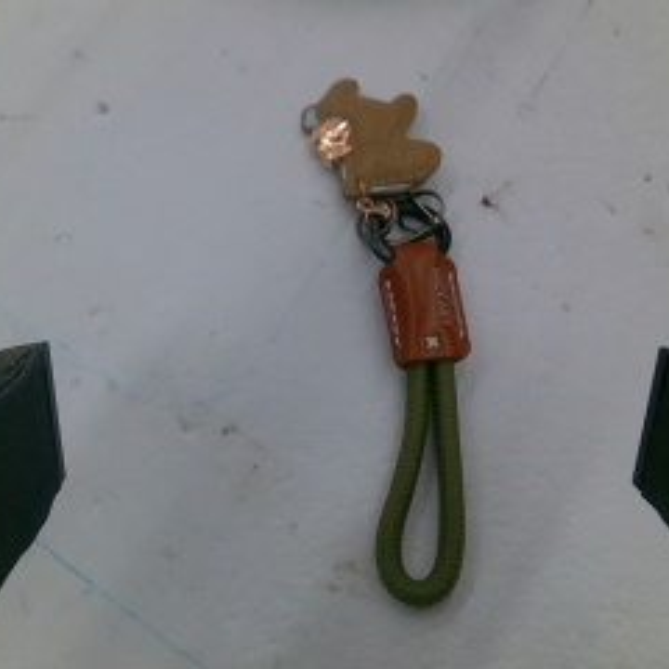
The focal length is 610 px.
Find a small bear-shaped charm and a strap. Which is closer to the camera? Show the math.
Small bear-shaped charm: at (383, 160), depth: about 20.5 cm
Strap: at (425, 592), depth: about 16.1 cm
Compare the depths: 16.1 < 20.5
Answer: strap
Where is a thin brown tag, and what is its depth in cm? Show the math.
Location: (416, 280)
Endpoints: (410, 242), (434, 360)
Size in pixels = sqrt((434 - 410)^2 + (360 - 242)^2) = 120 px
Real size: about 3.8 cm
Distance = focal length * real size / size in pixels = 610 * 3.8 / 120 = 19.3 cm
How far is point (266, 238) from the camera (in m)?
0.212
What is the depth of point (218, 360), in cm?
20.0
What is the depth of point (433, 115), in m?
0.219
